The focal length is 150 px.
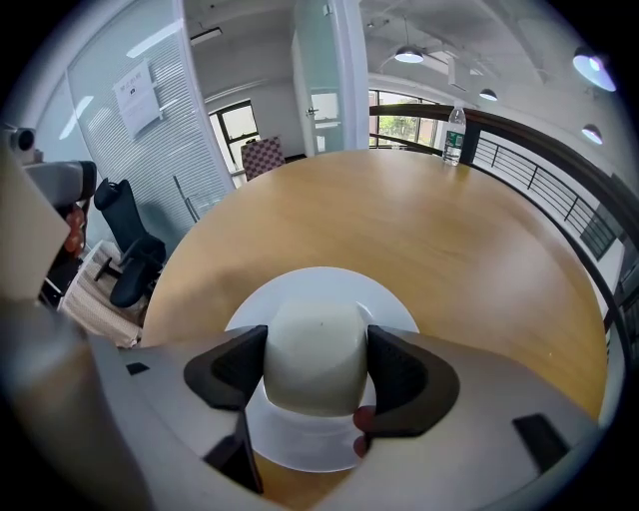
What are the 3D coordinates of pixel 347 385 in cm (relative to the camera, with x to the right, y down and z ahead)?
(1.5, 6.8, 6.1)

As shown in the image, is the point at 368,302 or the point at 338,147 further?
the point at 338,147

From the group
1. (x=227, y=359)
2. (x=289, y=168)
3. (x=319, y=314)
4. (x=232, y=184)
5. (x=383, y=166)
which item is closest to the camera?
(x=227, y=359)

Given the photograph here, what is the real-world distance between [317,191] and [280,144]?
245.6 cm

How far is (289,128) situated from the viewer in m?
3.06

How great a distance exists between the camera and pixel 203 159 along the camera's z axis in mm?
784

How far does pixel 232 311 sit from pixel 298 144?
4343 millimetres

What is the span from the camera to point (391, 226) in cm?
18.9

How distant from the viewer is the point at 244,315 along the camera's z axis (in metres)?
0.12

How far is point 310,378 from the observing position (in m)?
0.06

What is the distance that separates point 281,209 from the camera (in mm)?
261

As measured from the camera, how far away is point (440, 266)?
0.439 ft

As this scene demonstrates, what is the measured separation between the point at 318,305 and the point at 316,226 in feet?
0.46

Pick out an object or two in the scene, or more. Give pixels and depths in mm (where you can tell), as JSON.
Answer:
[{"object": "bottle", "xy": [454, 135]}, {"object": "round wooden table", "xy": [430, 221], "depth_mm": 187}, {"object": "white plate", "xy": [318, 285], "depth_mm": 132}, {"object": "cream cup", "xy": [316, 343], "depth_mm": 69}]

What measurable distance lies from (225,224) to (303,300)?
0.25 m

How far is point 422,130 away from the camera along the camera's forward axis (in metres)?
3.62

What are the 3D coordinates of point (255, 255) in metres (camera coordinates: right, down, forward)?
(-0.081, 0.004, 0.186)

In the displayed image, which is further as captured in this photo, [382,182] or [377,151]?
[377,151]
